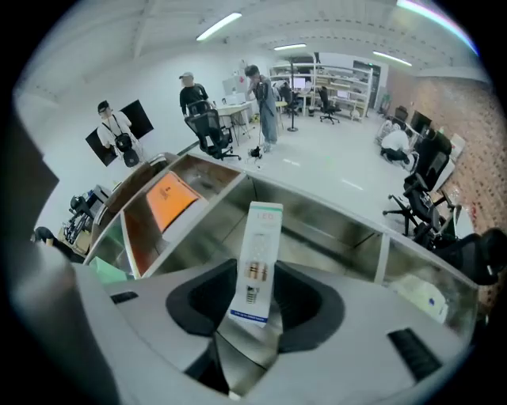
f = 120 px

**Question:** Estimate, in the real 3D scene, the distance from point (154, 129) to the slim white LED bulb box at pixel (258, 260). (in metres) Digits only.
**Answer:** 3.38

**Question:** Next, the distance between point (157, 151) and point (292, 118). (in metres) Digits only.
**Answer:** 3.42

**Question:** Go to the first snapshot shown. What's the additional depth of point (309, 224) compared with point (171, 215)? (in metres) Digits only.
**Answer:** 0.03

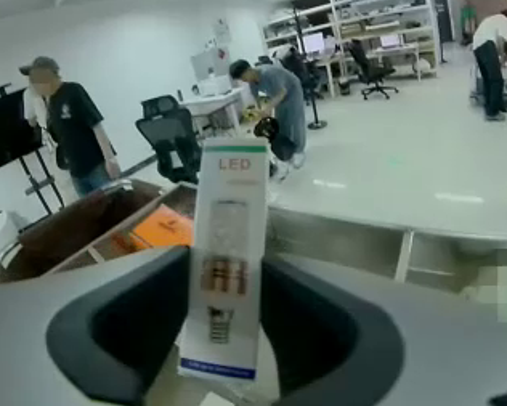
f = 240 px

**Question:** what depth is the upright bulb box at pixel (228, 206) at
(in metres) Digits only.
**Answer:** 0.11

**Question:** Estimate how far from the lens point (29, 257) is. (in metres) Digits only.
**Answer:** 0.51

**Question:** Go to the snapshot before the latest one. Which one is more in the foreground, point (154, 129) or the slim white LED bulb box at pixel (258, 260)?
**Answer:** slim white LED bulb box at pixel (258, 260)

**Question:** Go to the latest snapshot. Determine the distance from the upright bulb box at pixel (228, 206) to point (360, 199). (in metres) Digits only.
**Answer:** 2.09

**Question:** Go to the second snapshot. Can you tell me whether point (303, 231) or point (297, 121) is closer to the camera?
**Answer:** point (303, 231)

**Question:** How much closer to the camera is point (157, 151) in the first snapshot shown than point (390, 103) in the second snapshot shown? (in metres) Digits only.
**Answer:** 1.01

